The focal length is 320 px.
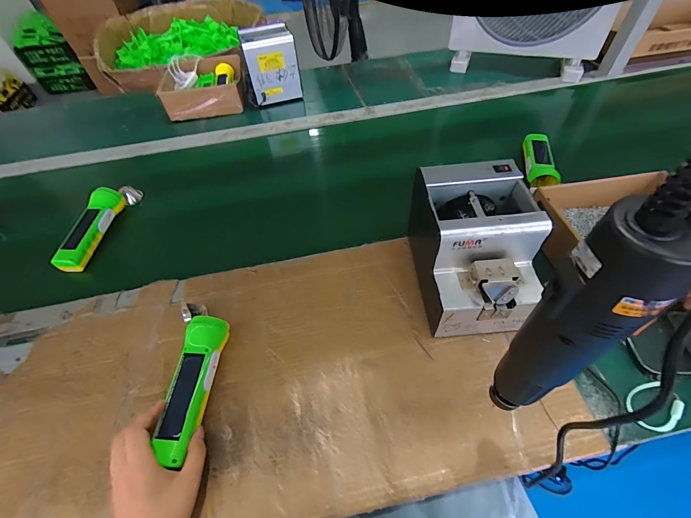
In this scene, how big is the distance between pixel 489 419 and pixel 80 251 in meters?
0.656

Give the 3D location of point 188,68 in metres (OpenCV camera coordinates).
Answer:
(-0.429, -0.522, 0.874)

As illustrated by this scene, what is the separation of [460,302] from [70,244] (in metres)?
0.633

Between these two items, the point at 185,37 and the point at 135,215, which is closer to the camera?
the point at 135,215

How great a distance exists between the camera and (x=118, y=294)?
1.629 feet

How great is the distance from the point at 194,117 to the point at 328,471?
0.877 m

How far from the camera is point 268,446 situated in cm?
35.9

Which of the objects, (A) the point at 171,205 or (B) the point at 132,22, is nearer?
(A) the point at 171,205

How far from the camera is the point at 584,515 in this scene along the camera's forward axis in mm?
952

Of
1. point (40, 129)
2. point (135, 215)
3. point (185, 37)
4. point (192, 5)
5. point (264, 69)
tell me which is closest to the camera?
point (135, 215)

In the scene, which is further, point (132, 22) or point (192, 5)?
point (192, 5)

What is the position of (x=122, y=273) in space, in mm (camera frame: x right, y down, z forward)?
(-421, 27, 601)

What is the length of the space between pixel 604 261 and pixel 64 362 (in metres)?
0.581

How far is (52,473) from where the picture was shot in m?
0.356

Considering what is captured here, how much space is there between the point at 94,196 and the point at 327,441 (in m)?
0.592

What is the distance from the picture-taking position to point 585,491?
970mm

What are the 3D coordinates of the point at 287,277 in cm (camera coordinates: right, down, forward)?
(-9.0, 3.0, 49.4)

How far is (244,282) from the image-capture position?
497mm

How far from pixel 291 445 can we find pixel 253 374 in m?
0.098

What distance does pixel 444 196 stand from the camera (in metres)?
0.414

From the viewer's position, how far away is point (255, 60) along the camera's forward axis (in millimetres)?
760

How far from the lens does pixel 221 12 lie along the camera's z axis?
147.3cm

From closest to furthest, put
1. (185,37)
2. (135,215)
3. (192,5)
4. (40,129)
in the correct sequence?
(135,215) → (40,129) → (185,37) → (192,5)
